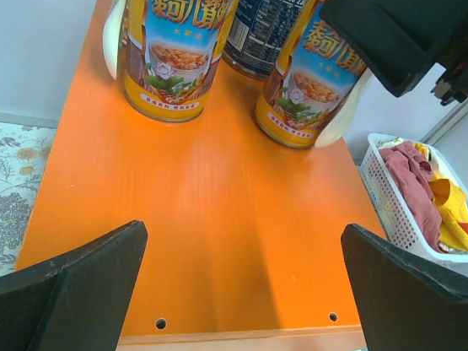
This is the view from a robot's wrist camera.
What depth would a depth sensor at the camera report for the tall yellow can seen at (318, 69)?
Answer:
22.2 cm
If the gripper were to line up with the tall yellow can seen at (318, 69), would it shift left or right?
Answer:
right
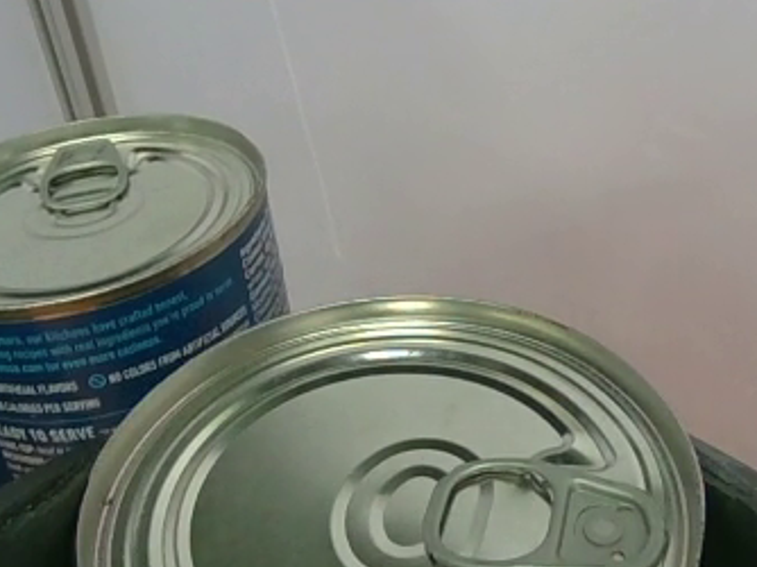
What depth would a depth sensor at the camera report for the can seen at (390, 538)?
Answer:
11.2 cm
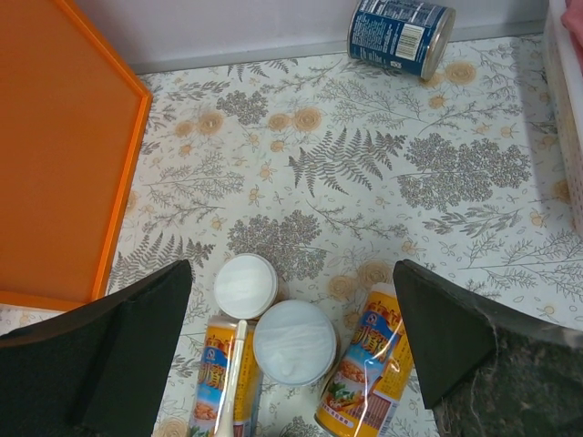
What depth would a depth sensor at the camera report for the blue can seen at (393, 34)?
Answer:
43.3 cm
